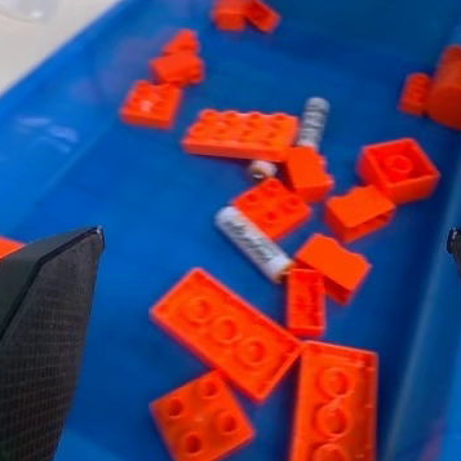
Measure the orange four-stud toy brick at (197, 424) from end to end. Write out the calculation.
True span ≈ 3.0 cm
Endpoints: (166, 442), (237, 403)
Span in the image = √((237 − 166)² + (442 − 403)²) = 81 px
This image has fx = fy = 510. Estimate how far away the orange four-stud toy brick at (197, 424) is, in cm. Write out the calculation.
Distance = focal length × true span / span in the image = 510 × 3.0 / 81 = 18.9 cm
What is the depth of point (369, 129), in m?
0.315
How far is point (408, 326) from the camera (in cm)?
22.7
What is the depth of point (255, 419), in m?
0.201
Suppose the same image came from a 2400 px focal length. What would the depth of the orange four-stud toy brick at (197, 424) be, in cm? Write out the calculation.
Distance = focal length × true span / span in the image = 2400 × 3.0 / 81 = 88.9 cm
